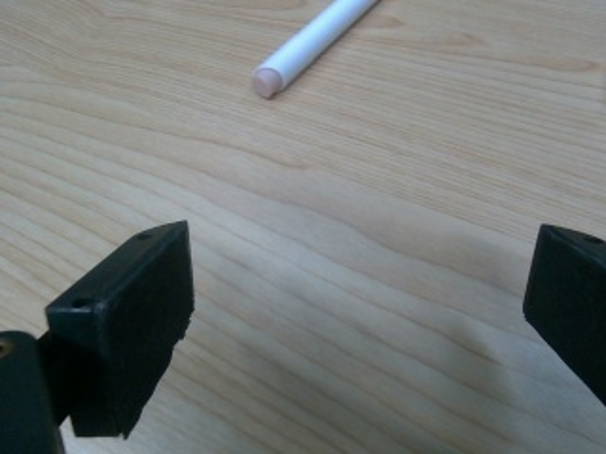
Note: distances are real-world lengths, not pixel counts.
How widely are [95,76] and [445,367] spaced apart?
0.186 metres

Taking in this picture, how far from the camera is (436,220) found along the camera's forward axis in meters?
0.133

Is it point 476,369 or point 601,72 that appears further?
point 601,72

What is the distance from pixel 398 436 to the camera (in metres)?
0.102

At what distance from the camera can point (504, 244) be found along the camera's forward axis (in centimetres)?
12.6

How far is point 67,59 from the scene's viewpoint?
19.6 cm

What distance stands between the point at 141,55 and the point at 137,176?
7.4 cm

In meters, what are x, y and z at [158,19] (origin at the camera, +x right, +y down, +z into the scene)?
(-0.072, -0.104, 0.207)

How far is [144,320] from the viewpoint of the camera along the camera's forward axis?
0.074 m

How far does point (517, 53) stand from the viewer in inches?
6.72

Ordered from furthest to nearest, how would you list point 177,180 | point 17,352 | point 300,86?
point 300,86, point 177,180, point 17,352

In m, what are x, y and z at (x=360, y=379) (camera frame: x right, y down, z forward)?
(0.016, 0.041, 0.110)

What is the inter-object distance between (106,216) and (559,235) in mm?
136

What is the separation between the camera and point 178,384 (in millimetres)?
113

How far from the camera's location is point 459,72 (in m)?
0.168

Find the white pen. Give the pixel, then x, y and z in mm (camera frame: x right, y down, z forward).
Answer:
[315,46], at (5, -76, 172)

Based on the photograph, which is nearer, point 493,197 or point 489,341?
point 489,341

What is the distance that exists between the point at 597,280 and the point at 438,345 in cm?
4.9
